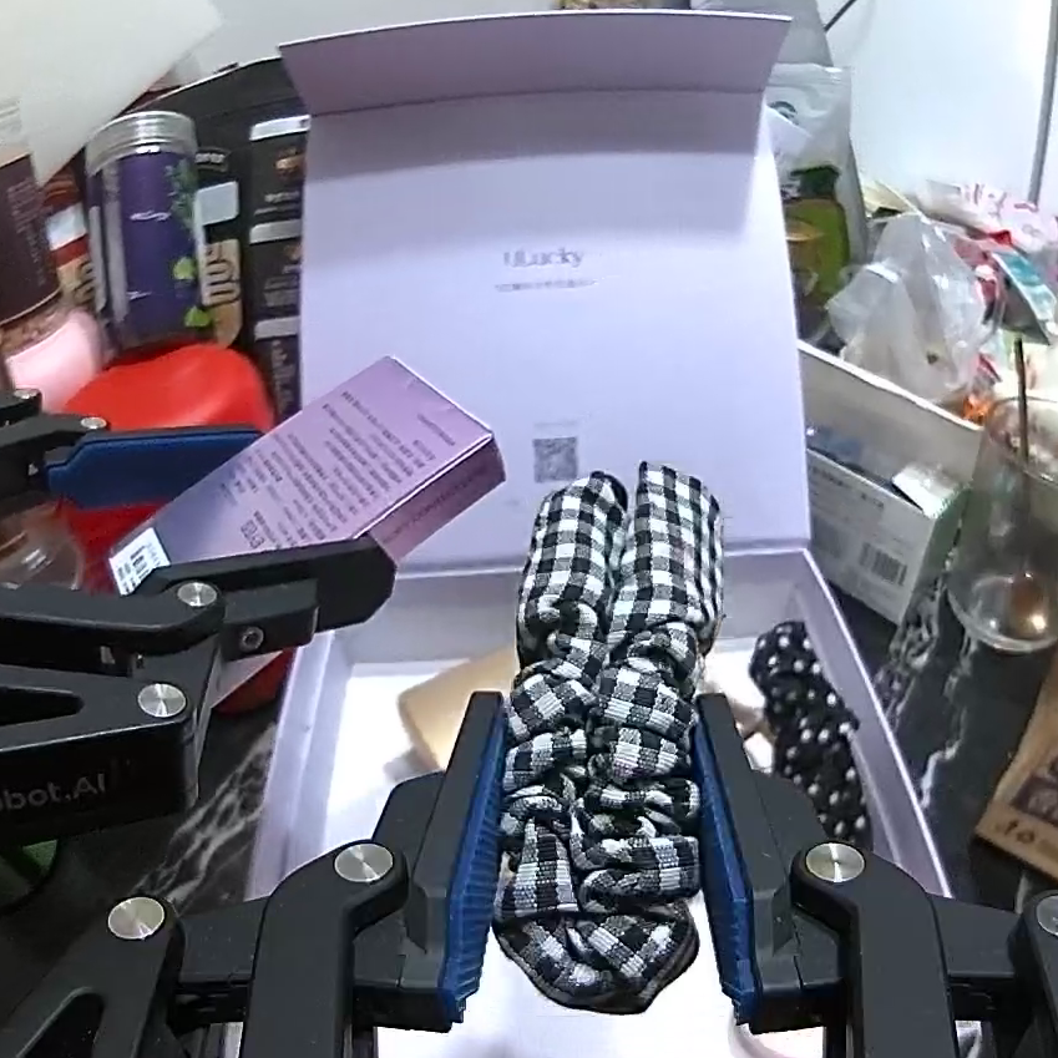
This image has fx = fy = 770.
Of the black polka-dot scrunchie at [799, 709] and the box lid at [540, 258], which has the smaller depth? The black polka-dot scrunchie
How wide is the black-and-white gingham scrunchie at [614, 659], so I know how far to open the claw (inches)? Roughly 1.0 in
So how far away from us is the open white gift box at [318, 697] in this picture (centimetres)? Roughly 30.0 cm
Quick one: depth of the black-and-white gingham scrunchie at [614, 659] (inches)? Roughly 4.6 in
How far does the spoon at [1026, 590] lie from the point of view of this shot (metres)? Roughly 0.358 m
